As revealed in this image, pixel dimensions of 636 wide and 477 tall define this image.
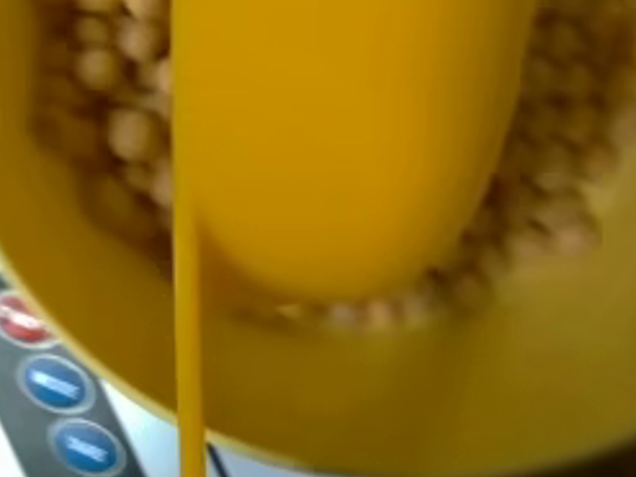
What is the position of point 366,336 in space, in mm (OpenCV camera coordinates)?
(8, 18, 156)

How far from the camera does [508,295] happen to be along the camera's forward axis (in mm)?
162

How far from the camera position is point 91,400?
161mm

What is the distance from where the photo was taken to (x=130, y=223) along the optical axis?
15.5 centimetres

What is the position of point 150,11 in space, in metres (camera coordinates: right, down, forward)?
(-0.031, -0.041, 0.152)

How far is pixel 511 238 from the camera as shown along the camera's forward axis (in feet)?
0.539

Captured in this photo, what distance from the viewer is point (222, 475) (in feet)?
0.531

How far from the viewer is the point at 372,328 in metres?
0.157

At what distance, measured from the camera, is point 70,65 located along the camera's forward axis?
15.4cm

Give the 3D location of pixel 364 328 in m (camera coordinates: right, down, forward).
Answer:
(0.008, 0.017, 0.156)

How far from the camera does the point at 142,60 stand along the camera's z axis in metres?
0.154

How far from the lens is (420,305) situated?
0.160m
